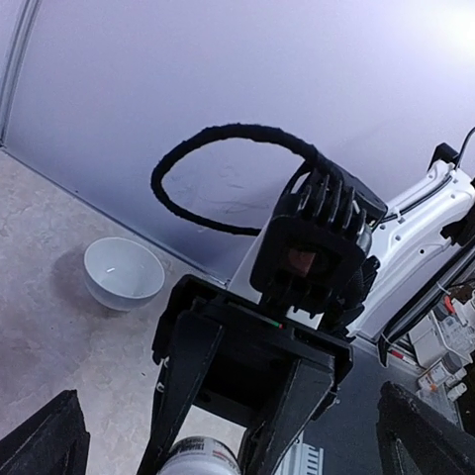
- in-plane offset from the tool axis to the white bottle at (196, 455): left by 1.2 centimetres; down by 2.6 centimetres
